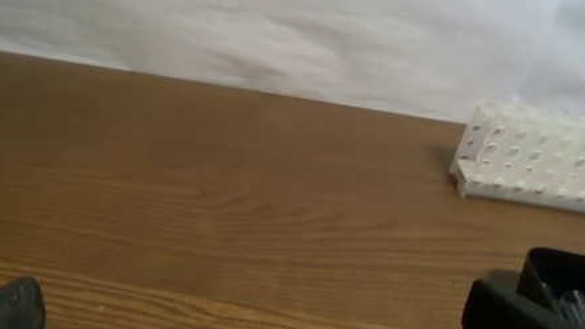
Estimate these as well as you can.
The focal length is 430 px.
Right now, the white perforated plastic rack seen at (543, 157) is 17.6 inches from the gripper tips.
